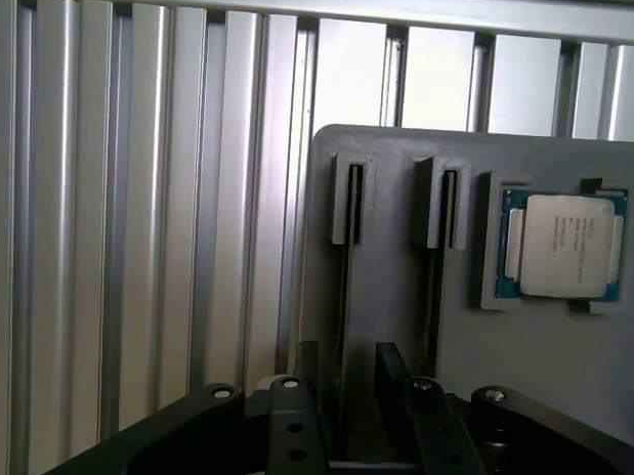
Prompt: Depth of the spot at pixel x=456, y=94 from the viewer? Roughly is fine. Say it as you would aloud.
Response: one hundred eighty-one millimetres

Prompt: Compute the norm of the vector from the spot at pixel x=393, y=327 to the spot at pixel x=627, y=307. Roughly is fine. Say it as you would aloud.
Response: ninety-nine millimetres

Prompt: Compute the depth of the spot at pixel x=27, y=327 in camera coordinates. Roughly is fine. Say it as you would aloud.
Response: one hundred eighty-one millimetres

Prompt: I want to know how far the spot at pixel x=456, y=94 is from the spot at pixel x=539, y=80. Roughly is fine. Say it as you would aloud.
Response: thirty-nine millimetres

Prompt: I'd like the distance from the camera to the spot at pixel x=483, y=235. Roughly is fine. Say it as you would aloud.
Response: one hundred sixty-eight millimetres

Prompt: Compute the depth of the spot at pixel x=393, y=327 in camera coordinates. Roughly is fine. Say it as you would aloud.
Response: one hundred seventy-eight millimetres

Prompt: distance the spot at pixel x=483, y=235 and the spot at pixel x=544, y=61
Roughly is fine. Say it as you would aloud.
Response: eighty-seven millimetres

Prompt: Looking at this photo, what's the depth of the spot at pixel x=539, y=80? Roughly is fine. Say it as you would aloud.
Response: one hundred eighty-two millimetres

